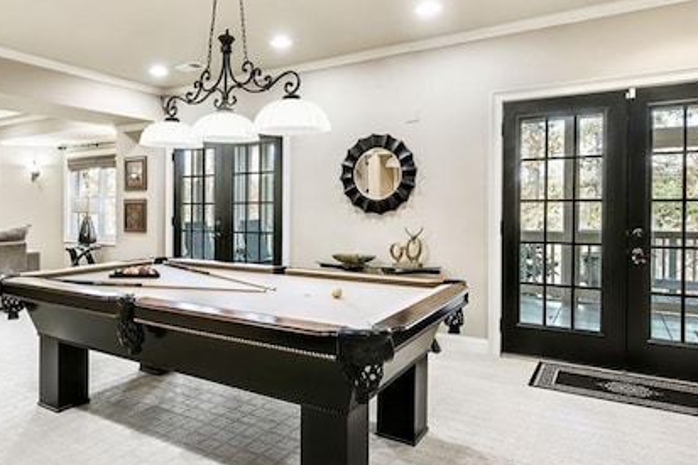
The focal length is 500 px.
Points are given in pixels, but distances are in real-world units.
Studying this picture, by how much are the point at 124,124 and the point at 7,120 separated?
3.23m

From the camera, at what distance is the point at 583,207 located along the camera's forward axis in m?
4.15

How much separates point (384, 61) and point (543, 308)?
2537 mm

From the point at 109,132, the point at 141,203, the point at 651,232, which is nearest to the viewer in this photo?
the point at 651,232

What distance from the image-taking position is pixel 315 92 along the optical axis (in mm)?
5026

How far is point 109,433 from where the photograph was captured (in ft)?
8.41

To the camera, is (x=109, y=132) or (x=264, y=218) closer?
(x=264, y=218)

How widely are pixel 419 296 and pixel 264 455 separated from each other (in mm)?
1107

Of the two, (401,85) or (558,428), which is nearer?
(558,428)

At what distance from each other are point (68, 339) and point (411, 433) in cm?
195

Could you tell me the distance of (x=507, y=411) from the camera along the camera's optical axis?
3.22 meters

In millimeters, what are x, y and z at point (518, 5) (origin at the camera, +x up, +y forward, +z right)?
(1653, 3837, 1200)

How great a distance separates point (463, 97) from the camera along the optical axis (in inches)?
174

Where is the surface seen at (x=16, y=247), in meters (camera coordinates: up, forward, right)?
(-0.18, 5.43, -3.94)

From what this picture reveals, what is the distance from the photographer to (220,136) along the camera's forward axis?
8.70ft

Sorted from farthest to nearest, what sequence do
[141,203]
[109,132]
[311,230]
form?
[109,132], [141,203], [311,230]

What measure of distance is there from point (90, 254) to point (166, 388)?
16.3 feet

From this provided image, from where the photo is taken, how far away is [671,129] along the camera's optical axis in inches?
154

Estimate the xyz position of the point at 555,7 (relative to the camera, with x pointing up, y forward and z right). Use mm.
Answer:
(1654, 3908, 1480)

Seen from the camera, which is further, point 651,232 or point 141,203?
point 141,203

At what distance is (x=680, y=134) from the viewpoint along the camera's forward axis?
3887mm

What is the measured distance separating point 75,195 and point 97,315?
23.4 ft

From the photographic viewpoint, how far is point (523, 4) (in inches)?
150
